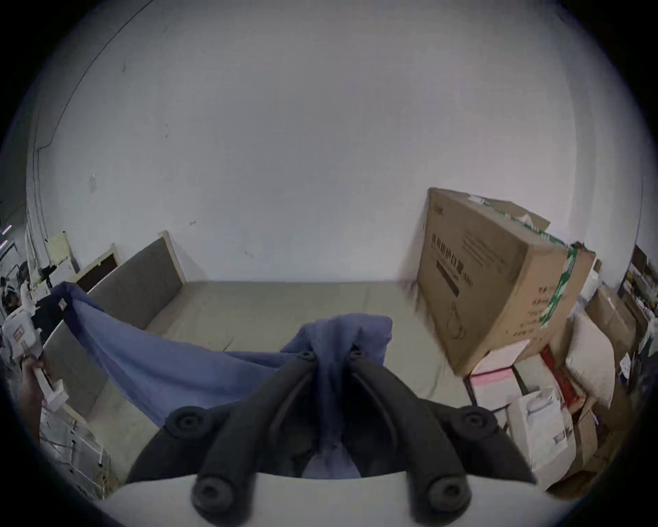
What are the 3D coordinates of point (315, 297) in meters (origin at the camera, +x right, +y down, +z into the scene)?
(-0.065, 0.168, 0.947)

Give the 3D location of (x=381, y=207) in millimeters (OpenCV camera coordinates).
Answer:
(243, -262, 855)

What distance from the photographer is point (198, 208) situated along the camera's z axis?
0.895 m

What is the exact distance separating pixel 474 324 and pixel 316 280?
0.803 meters

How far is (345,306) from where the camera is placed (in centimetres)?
88.5

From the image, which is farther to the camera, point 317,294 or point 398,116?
point 317,294

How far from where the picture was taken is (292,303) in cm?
91.9

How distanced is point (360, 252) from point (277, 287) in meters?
0.483

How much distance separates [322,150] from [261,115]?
1.075 ft

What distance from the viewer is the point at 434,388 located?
1.608 ft

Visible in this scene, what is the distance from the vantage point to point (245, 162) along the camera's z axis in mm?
778

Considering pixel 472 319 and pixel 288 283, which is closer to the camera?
pixel 472 319

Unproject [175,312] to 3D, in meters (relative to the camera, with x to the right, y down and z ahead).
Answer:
(-0.869, 0.272, 0.857)

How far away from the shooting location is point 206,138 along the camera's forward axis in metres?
0.707

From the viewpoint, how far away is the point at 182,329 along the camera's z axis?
74.7 centimetres

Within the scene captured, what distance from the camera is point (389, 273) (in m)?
1.026

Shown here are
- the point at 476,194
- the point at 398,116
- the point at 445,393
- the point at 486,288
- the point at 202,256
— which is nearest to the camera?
the point at 486,288

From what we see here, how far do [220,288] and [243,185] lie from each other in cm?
61.5

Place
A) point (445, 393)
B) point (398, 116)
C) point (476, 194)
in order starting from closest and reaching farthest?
1. point (445, 393)
2. point (398, 116)
3. point (476, 194)

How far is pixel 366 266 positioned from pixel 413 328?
40.8 centimetres

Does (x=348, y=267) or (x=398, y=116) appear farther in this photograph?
(x=348, y=267)

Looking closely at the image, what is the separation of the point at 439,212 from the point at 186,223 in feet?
4.369

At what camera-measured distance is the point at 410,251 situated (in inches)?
37.68
